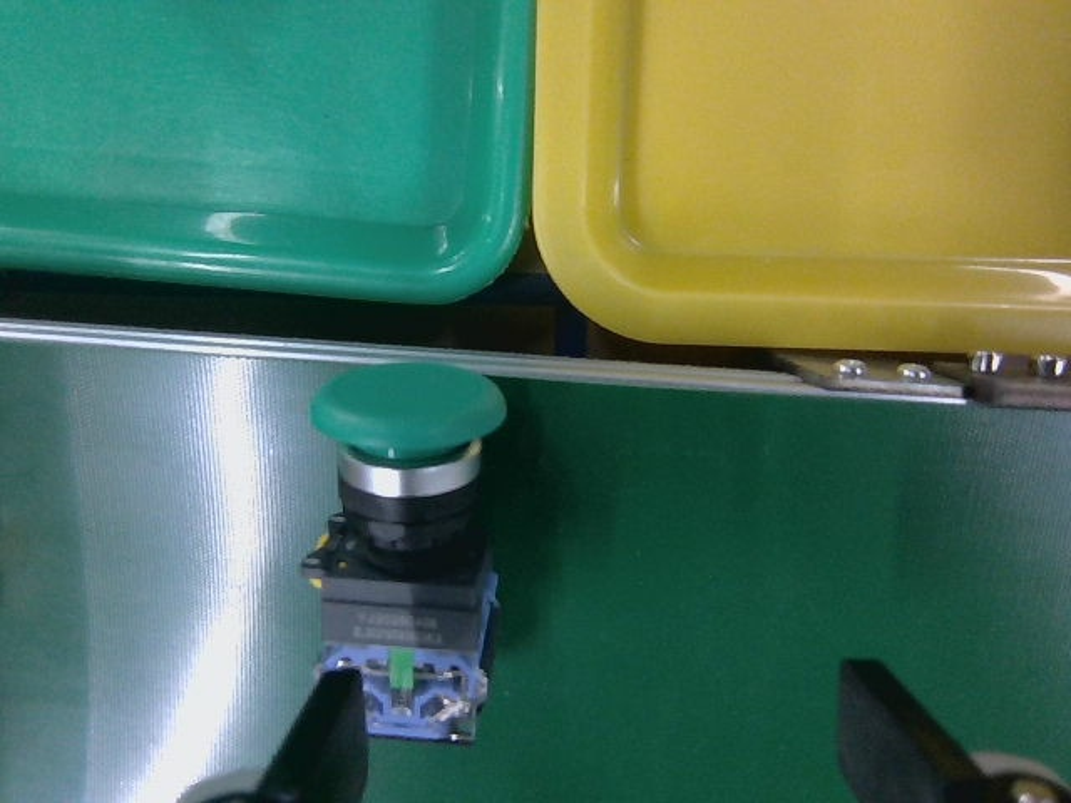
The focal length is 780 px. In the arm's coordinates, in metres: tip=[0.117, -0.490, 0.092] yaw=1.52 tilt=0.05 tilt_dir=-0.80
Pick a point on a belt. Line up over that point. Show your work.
Belt: at (720, 551)
Where the gripper would land: (592, 623)
Error right in the picture: about 0.030 m
Error up in the picture: about 0.018 m
Picture right, in the arm's axes = (cos(yaw), sin(yaw)) = (cos(1.52), sin(1.52)) = (0.051, 0.999)
Picture up, in the arm's axes = (-sin(yaw), cos(yaw)) = (-0.999, 0.051)
Move = error right * picture right + error up * picture up = 0.030 * (0.051, 0.999) + 0.018 * (-0.999, 0.051) = (-0.016, 0.031) m
Goal = tip + move = (0.117, -0.490) + (-0.016, 0.031) = (0.101, -0.459) m
Length of the move = sqrt((-0.016)^2 + 0.031^2) = 0.035 m
Lined up to begin with (within 0.02 m)? 0.035 >= 0.02, so no
